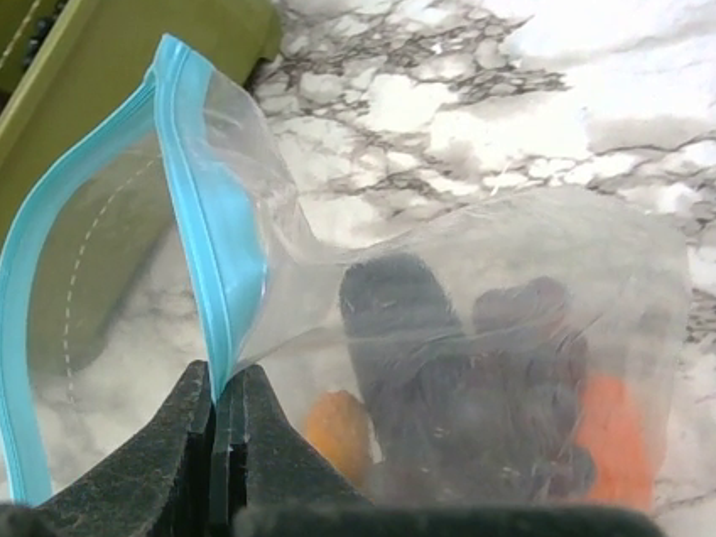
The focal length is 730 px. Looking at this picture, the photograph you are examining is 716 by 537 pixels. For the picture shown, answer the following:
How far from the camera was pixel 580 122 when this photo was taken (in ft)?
1.346

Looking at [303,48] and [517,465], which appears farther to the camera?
[303,48]

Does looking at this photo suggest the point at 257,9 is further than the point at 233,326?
Yes

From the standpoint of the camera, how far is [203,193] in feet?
0.421

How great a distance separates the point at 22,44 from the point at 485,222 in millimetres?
462

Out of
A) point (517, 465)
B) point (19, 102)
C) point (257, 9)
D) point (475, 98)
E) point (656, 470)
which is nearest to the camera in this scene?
point (517, 465)

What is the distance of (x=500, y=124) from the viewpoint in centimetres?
43.1

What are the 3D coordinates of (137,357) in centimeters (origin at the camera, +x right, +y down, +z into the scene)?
(-15.4, 6.2, 49.4)

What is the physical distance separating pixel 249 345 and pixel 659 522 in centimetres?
25.9

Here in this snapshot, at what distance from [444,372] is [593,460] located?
7.6 cm

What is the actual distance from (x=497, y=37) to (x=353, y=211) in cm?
13.4

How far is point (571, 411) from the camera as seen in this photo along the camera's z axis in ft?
1.013

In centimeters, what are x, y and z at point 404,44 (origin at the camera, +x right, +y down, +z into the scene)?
(2.8, -14.5, 48.6)

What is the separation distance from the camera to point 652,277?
34.8 centimetres

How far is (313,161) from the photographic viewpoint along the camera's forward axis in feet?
1.597

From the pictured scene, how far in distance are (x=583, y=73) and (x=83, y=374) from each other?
1.249 feet

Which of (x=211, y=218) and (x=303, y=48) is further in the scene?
(x=303, y=48)

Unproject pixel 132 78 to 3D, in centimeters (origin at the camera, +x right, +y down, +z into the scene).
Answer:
(-13.8, -11.6, 43.5)

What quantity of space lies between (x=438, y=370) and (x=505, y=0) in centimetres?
27.2

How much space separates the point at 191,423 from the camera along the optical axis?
0.105 meters

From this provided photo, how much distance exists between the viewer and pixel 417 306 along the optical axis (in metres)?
0.295

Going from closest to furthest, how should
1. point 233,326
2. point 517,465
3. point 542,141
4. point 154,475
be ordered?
point 154,475
point 233,326
point 517,465
point 542,141

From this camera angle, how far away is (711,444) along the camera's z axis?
0.327 meters
